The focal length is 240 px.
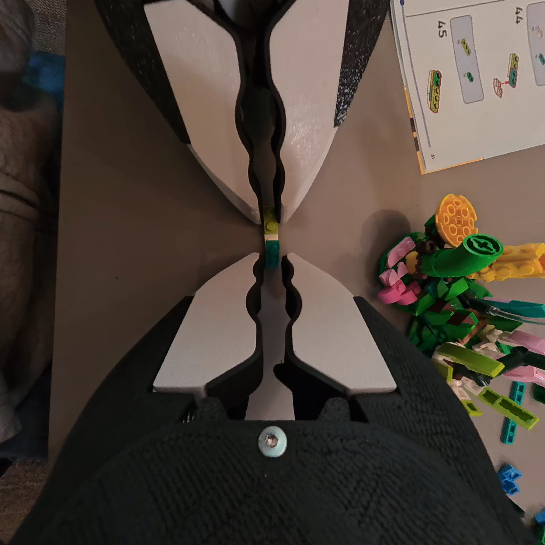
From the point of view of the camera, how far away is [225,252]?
0.149 metres

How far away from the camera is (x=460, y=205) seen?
14.1 centimetres

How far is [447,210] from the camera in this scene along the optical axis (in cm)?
13.7

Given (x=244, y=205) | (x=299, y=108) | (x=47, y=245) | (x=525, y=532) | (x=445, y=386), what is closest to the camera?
(x=525, y=532)

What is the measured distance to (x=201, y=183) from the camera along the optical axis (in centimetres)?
14.5

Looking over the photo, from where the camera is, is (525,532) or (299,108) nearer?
(525,532)

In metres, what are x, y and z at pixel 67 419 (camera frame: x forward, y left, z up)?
(0.139, 0.115, -0.082)

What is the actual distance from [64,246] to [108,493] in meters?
0.134

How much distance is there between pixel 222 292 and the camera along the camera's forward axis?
0.097 meters

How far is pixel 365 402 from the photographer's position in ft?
0.198

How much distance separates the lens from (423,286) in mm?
159

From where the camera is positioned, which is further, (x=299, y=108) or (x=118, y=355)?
(x=118, y=355)

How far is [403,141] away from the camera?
164 millimetres

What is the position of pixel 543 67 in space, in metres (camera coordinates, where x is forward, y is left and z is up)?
(0.178, -0.201, 0.151)

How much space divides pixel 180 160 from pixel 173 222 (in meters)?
0.036

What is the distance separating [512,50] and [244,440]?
29.1 centimetres

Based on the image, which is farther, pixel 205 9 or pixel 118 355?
pixel 118 355

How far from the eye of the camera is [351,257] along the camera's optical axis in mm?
163

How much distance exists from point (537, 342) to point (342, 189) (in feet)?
0.465

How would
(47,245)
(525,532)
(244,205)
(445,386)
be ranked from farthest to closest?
(47,245) → (244,205) → (445,386) → (525,532)

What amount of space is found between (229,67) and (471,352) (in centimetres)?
17.7

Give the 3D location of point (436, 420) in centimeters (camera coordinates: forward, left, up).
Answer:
(5.6, -3.8, -3.4)

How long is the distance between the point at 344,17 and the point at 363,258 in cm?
11.9
